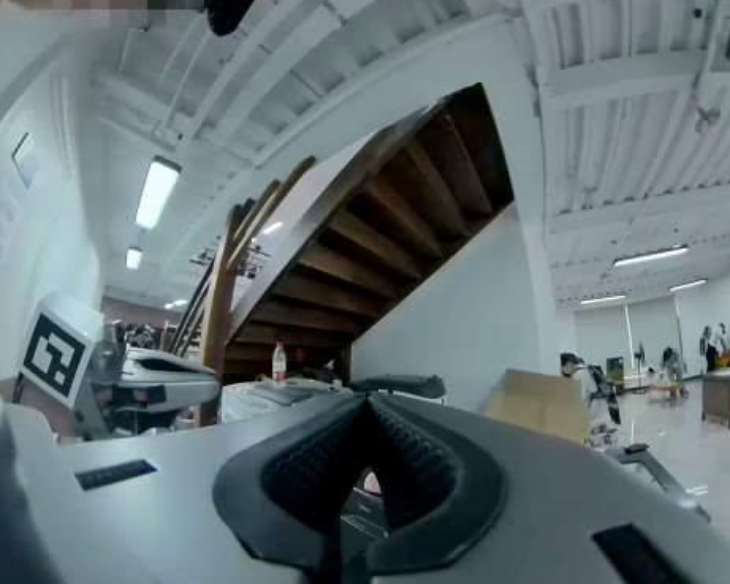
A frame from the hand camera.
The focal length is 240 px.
Question: Which one is farther, camera-wise: the surface at (265,160) or the surface at (491,304)?
Answer: the surface at (491,304)

Question: What is the depth value of the surface at (417,159)? Round it.
Answer: 4 feet

Question: is the surface at (319,87) behind the surface at (222,298) depth-wise
Answer: no

Question: Compute the depth of the surface at (319,393) in camera coordinates. Round it.
Answer: 4 feet

Question: The surface at (328,157) is how far from the camera? Round it.
Answer: 4 feet

Question: how far apart the surface at (491,304) and the surface at (417,159)
Round it.
Answer: 4 feet

